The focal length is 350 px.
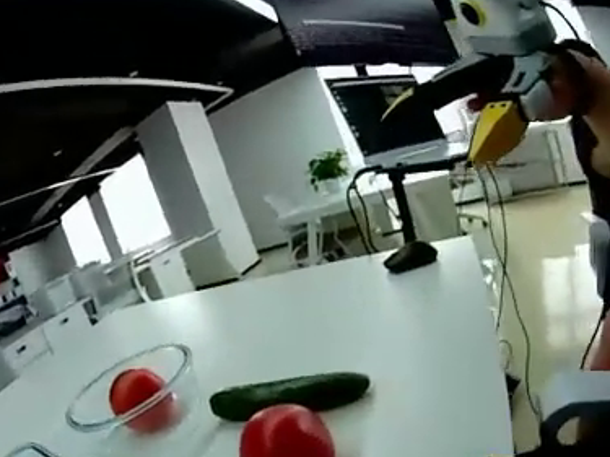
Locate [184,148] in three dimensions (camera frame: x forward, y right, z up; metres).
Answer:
(3.938, -1.428, 1.011)

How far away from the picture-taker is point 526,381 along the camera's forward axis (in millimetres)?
1052

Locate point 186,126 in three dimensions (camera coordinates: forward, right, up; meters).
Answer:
(4.023, -1.448, 1.335)

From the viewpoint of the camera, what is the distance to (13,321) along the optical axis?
18.311ft

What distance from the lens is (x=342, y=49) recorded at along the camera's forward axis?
705 millimetres

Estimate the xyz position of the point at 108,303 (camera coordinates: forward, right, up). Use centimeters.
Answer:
(234.7, -155.0, -52.9)

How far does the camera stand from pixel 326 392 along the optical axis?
0.888 ft

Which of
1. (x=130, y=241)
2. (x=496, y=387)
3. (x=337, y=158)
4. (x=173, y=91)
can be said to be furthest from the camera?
(x=130, y=241)

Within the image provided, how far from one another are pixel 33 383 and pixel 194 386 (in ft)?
2.094

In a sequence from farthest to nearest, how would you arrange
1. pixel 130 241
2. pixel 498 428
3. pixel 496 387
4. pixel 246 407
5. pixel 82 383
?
pixel 130 241 > pixel 82 383 > pixel 246 407 > pixel 496 387 > pixel 498 428

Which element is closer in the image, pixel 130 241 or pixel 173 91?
pixel 173 91

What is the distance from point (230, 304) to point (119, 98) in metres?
3.787

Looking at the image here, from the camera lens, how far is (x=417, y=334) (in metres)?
0.350

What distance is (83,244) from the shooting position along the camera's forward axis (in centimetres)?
531.5

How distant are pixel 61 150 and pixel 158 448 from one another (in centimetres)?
488.6

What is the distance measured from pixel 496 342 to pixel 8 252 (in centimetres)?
821.8

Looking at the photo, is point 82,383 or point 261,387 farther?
point 82,383

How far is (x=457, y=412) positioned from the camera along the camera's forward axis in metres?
0.215

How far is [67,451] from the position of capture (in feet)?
0.956

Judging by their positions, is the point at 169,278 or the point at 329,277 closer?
the point at 329,277

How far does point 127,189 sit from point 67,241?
1.732 m

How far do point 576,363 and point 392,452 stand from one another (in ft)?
4.596

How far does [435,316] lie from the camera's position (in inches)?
14.66
